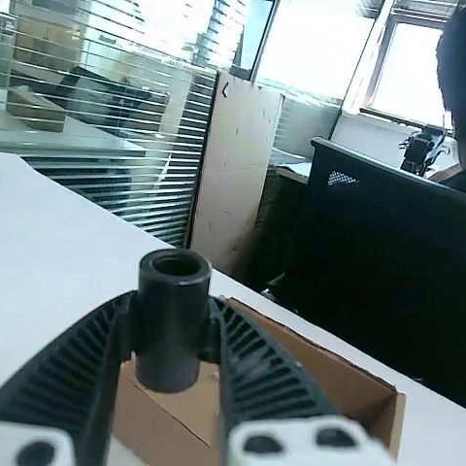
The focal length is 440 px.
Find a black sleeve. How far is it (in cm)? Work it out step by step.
Location: (173, 327)
Edges: (169, 393), (172, 249)
Size in the image = sqrt((172 - 169)^2 + (393 - 249)^2) = 144 px
Actual size ≈ 4.2 cm
Distance = focal length * actual size / size in the image = 440 * 4.2 / 144 = 12.8 cm
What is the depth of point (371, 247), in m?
0.641
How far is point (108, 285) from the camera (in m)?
0.426
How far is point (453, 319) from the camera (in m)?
0.596
